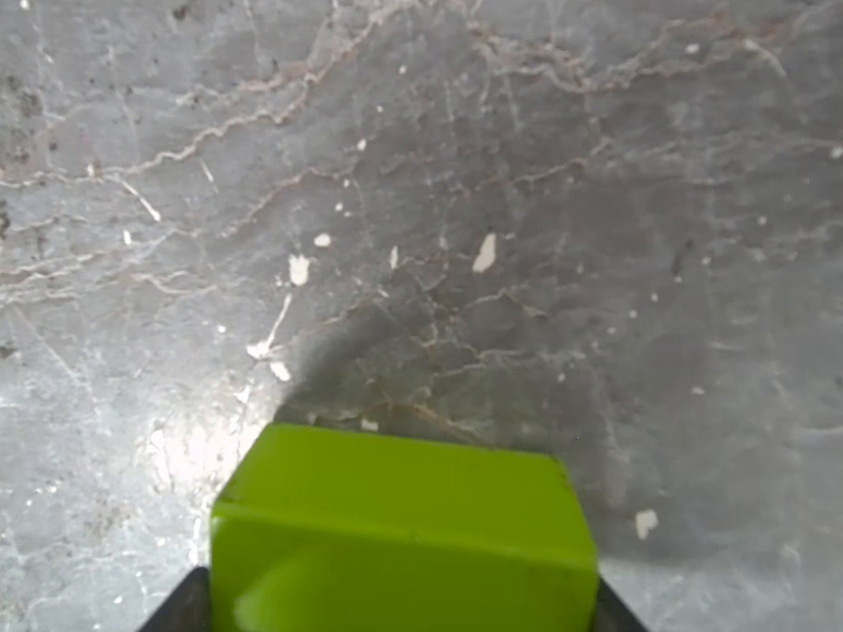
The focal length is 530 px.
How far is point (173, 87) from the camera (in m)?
0.100
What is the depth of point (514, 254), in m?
0.100
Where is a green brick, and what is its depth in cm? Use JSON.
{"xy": [406, 566], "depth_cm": 8.2}
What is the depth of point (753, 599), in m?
0.110
